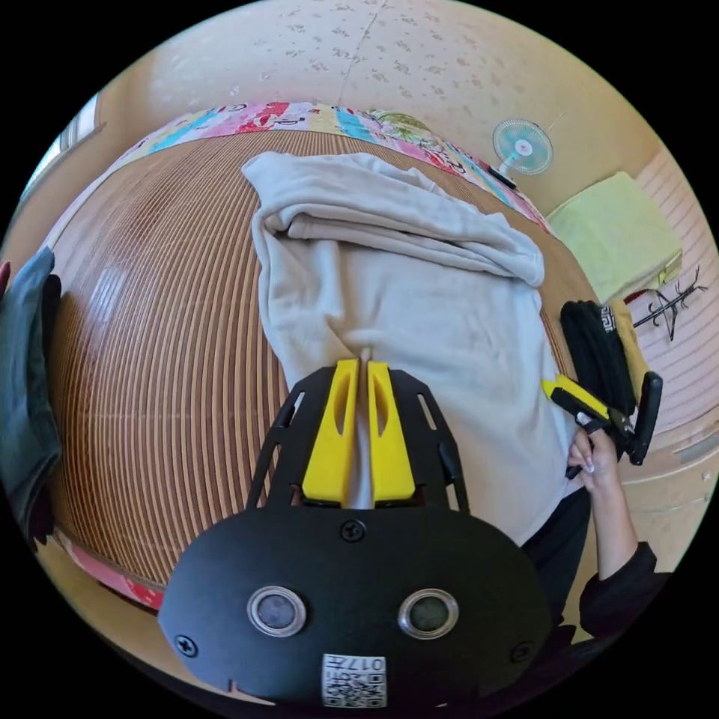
Depth of the point at x=176, y=369 from the viewer? [centimetres]
Answer: 16.9
So how far away from us is the point at x=213, y=209 in this picture? [centimetres]
Answer: 25.1
Report the depth value at the point at x=178, y=339. [centimetres]
Answer: 17.9
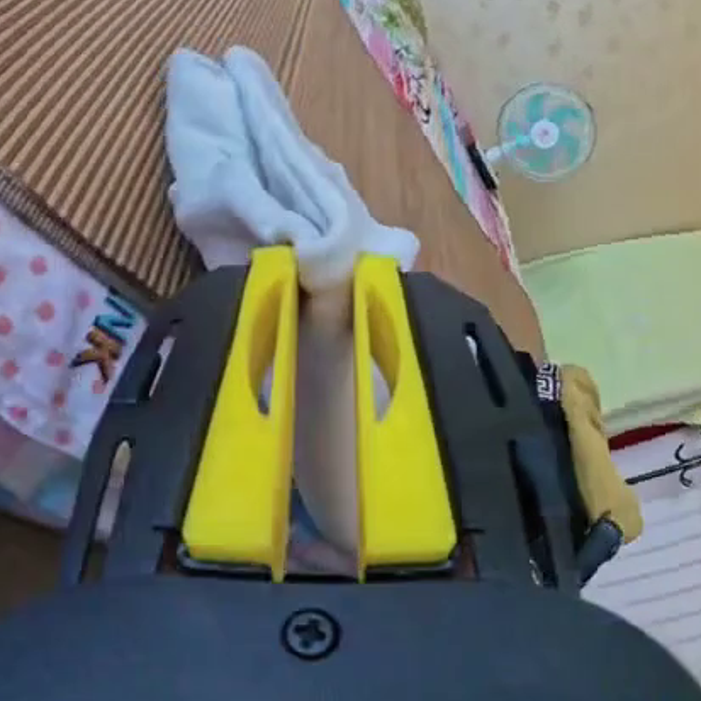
Depth of the point at x=543, y=216 from the viewer? [centimetres]
Answer: 292.0
So how far away from us is the point at x=72, y=377 in this picture? [centimetres]
Answer: 27.6
Report the depth value at the point at x=649, y=343. [centimetres]
Answer: 268.4
